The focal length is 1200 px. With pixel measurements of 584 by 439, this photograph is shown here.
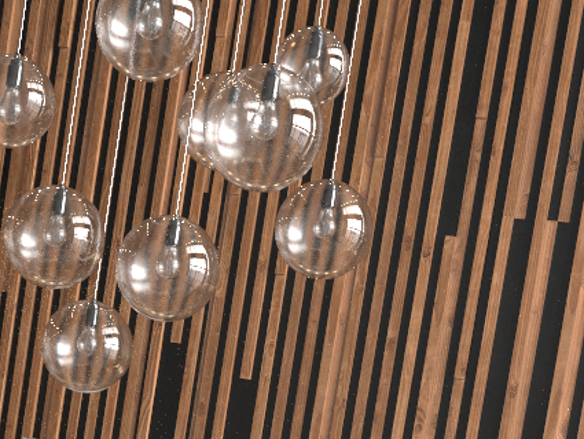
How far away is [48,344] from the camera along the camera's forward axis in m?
3.04

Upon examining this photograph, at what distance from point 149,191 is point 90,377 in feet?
8.18

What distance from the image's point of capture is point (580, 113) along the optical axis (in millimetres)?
5138

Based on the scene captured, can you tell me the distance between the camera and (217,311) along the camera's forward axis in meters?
5.26

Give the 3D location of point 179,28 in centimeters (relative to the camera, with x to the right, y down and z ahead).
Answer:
(-23, -36, 252)

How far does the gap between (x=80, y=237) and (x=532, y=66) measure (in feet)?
9.37

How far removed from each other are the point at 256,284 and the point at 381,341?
23.2 inches

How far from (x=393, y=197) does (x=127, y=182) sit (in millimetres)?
1173

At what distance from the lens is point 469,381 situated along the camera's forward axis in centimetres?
499

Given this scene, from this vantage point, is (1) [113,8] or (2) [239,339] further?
(2) [239,339]

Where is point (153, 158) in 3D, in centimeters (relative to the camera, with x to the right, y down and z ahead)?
(-61, -26, 549)

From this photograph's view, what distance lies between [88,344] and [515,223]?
253cm

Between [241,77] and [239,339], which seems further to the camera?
[239,339]

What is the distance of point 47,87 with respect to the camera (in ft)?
8.55

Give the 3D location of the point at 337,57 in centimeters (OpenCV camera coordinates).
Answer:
(9, -33, 276)

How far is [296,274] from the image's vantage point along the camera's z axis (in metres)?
5.23

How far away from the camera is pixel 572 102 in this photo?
5169 mm

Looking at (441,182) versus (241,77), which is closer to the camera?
(241,77)

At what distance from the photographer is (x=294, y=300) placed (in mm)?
5204

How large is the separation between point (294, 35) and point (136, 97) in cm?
286
